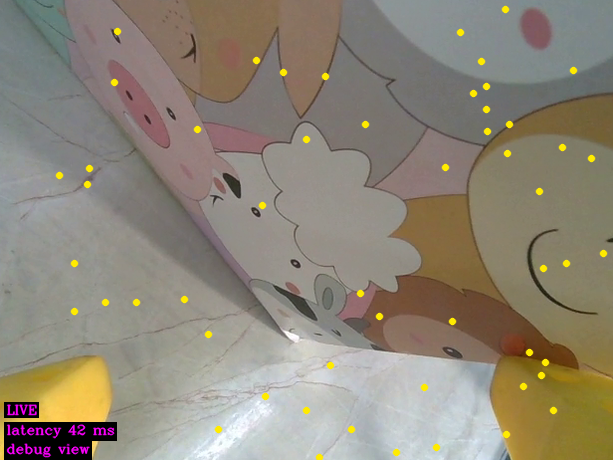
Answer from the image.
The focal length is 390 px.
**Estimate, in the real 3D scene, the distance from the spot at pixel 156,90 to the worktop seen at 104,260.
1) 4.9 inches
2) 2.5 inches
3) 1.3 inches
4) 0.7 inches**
2)

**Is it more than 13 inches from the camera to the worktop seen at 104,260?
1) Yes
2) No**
2)

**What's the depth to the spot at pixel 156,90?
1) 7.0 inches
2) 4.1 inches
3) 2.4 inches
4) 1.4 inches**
2)

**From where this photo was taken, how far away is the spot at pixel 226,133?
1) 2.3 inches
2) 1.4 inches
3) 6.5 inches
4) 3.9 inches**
4)

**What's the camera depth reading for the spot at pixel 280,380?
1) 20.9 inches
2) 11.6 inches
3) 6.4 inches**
3)

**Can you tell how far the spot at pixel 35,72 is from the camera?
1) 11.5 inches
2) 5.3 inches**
2)

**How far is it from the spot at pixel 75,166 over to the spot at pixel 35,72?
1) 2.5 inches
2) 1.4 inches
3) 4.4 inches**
2)

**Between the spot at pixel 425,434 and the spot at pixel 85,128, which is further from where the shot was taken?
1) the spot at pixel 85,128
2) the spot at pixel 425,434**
2)

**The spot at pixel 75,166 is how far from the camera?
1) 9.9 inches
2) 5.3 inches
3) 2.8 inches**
2)

